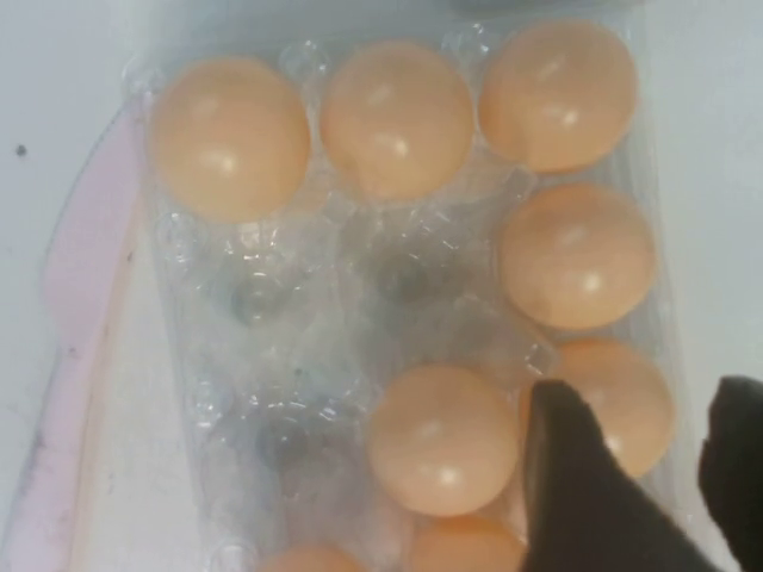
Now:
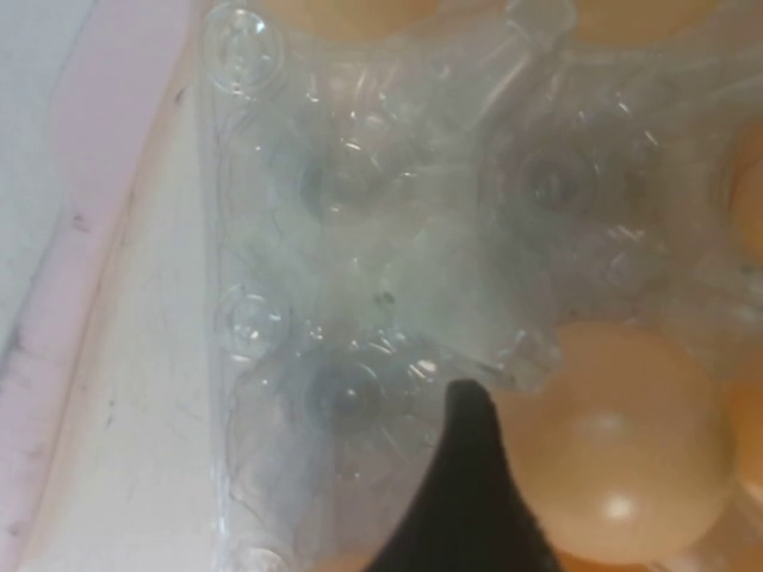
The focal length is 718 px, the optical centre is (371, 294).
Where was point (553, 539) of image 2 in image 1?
[408, 504]
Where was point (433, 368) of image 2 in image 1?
[334, 413]
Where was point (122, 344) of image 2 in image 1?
[113, 432]
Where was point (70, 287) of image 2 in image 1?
[72, 398]
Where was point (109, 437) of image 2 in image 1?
[112, 500]
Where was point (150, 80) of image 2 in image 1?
[109, 251]
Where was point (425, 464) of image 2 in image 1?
[335, 478]
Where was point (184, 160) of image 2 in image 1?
[139, 299]
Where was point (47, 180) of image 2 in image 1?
[47, 328]
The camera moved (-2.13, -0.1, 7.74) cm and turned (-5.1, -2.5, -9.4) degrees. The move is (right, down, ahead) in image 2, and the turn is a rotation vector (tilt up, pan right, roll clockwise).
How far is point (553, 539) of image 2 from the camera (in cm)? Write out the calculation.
Match in image 1: (408, 504)
Lens distortion: small
Corrected for the turn = (408, 504) rotated by (5.1, 2.5, 9.4) degrees = (409, 443)
Parallax in x = 409 − 553 = -144 px
Pixels from centre = 409 − 371 = 38 px
Depth = (focal length × move right − pixels from centre × move ahead) ÷ parallax = (718 × (-2.13) − 38 × 7.74) ÷ (-144) = (-1529.34 − 294.12) ÷ (-144) = -1823.46 ÷ (-144) = 12.7 cm
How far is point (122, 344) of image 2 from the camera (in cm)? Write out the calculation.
Match in image 1: (113, 432)
Lens distortion: small
Corrected for the turn = (113, 432) rotated by (5.1, 2.5, 9.4) degrees = (137, 325)
Parallax in y = 325 − 344 = -19 px
Pixels from centre = 325 − 294 = 31 px
Depth = (focal length × move down − pixels from centre × move ahead) ÷ parallax = (718 × (-0.1) − 31 × 7.74) ÷ (-19) = (-71.8 − 239.94) ÷ (-19) = -311.74 ÷ (-19) = 16.4 cm
